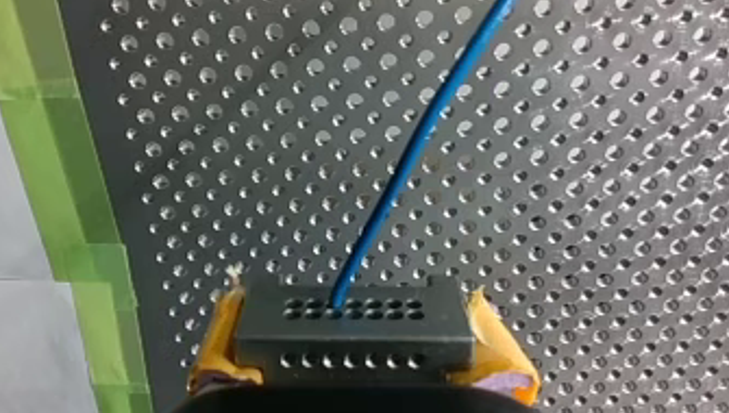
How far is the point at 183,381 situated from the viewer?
1.457 feet

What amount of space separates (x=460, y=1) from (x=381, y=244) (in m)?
0.145

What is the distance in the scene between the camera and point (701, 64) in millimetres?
349

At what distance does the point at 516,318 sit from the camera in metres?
0.414

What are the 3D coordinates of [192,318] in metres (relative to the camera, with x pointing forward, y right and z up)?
(0.426, -0.113, -0.074)

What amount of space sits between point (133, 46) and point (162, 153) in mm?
61

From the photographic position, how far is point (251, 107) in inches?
14.56

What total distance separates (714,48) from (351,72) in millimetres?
187

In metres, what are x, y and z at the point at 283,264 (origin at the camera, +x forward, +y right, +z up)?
(0.405, -0.050, -0.036)

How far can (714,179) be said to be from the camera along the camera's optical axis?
1.224 ft

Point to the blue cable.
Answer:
(425, 129)

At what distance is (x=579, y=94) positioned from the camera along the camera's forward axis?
35.7 centimetres

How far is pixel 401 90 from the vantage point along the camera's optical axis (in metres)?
0.360

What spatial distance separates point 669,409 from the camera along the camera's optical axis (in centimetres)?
43.5

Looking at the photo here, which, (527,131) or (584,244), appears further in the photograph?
(584,244)

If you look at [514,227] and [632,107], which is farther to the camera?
[514,227]

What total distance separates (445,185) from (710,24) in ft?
0.513
